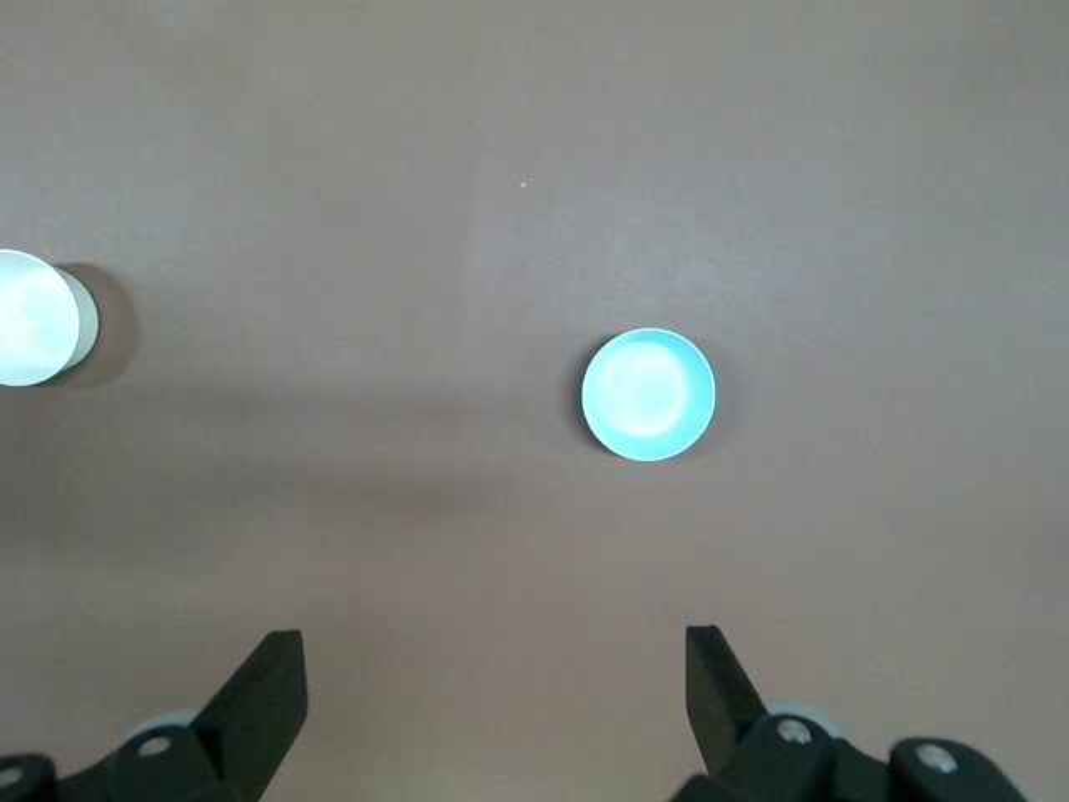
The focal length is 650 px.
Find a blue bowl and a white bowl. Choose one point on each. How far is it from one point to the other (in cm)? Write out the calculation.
Blue bowl: at (647, 383), depth: about 61.0 cm
White bowl: at (50, 324), depth: about 57.9 cm
Difference in the image plane: about 54.6 cm
Depth difference = 61.0 - 57.9 = 3.1 cm
Total distance = sqrt(difference in the image plane^2 + depth difference^2) = sqrt(54.6^2 + 3.1^2) = 54.7 cm
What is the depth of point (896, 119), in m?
0.58
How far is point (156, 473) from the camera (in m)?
0.63
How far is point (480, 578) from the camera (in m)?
0.64
